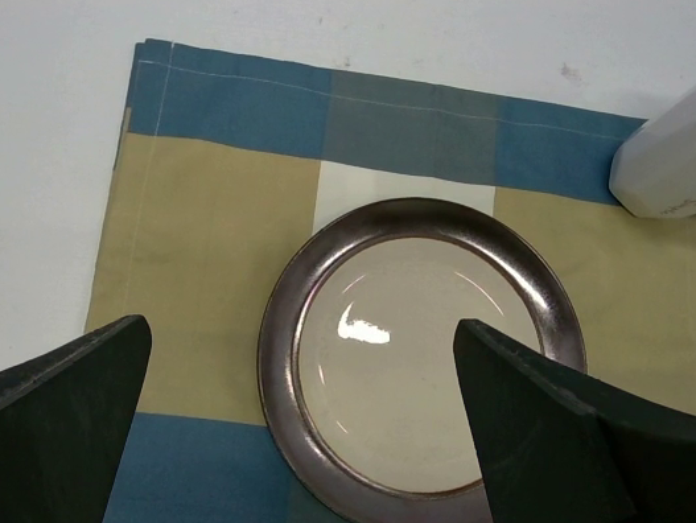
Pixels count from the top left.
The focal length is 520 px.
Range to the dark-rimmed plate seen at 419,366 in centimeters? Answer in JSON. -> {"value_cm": 36}
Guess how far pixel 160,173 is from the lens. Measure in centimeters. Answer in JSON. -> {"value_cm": 36}
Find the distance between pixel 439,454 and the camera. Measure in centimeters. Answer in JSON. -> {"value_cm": 34}
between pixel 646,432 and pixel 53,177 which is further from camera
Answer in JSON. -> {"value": "pixel 53,177"}
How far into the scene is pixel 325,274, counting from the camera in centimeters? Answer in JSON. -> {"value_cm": 35}
